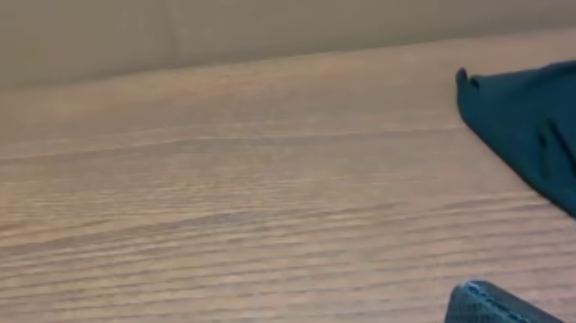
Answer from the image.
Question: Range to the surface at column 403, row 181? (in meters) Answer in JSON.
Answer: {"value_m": 0.435}

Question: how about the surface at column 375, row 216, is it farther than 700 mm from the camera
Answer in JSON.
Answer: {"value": false}

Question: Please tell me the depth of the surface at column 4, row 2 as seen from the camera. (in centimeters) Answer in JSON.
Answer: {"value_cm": 57.3}

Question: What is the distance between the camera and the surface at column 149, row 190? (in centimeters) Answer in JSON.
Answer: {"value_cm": 44.6}

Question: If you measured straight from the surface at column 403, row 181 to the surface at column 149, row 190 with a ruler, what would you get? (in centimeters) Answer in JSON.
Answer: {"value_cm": 18.2}

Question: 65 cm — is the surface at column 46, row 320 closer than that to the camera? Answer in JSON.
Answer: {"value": true}

